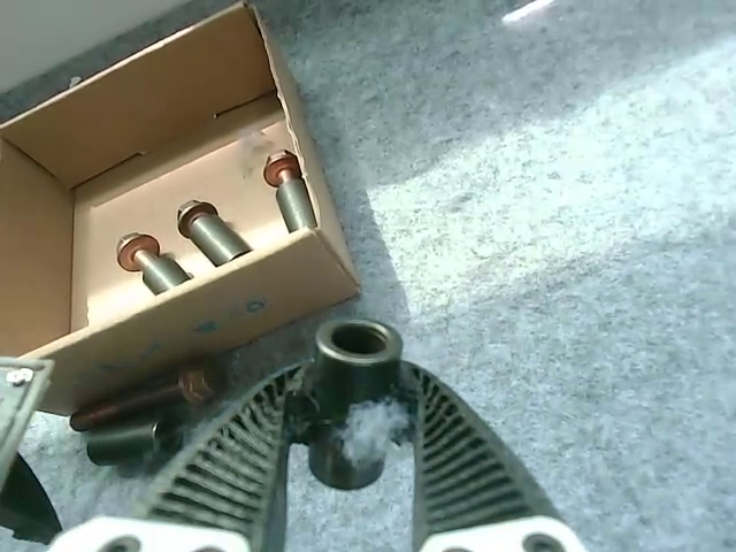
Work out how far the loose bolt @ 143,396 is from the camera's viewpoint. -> Roughly 8.8 inches.
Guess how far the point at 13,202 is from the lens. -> Roughly 10.4 inches.
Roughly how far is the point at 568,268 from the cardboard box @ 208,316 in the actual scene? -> Roughly 5.6 inches.
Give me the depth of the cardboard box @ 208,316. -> Roughly 8.0 inches.
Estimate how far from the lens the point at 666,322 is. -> Roughly 7.2 inches.
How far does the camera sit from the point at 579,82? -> Roughly 9.4 inches.
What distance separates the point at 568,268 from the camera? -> Roughly 7.9 inches.
